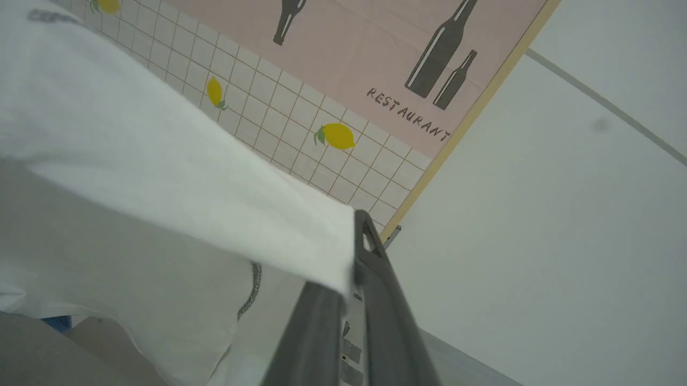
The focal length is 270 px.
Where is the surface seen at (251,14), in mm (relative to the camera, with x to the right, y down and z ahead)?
(-168, -325, 477)

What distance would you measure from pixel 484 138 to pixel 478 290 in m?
0.46

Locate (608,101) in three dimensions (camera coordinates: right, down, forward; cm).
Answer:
(58.2, -19.9, 55.4)

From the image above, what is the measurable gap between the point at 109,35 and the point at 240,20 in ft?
1.05

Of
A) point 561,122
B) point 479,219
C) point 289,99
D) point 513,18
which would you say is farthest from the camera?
point 479,219

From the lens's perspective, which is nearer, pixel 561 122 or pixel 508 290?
pixel 561 122

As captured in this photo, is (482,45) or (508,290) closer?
(482,45)

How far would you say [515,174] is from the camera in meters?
0.65

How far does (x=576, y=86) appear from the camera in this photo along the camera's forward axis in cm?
55.7

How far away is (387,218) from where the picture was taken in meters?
0.57

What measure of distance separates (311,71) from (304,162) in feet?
0.59

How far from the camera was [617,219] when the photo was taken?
635 mm

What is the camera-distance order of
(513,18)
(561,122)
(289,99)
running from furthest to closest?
(561,122) > (289,99) > (513,18)

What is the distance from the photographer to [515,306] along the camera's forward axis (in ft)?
2.55

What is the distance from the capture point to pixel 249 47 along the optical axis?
0.50m

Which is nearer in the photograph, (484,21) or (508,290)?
(484,21)

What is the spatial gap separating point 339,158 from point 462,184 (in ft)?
1.14

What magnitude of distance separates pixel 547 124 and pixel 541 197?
17.9 cm

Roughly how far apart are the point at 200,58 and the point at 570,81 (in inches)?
30.84

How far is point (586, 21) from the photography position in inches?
20.12

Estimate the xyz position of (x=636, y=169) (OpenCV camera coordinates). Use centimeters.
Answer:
(68.7, -5.4, 58.8)

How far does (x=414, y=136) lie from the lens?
497mm

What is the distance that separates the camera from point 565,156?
610 millimetres
